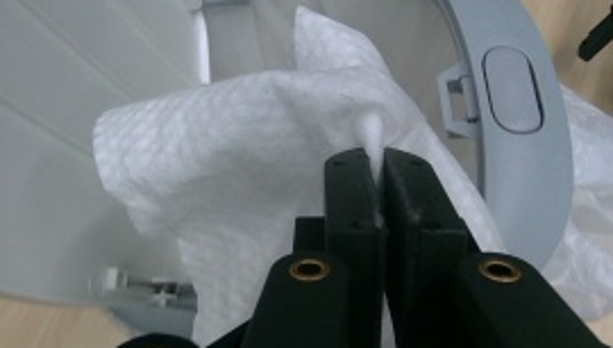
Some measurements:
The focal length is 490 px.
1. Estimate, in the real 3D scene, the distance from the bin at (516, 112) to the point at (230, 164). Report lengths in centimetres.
12
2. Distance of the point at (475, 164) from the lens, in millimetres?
199
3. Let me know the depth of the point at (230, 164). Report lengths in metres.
0.14
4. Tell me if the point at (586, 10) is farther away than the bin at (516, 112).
yep
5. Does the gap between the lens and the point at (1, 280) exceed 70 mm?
yep
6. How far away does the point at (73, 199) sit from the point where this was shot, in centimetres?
16
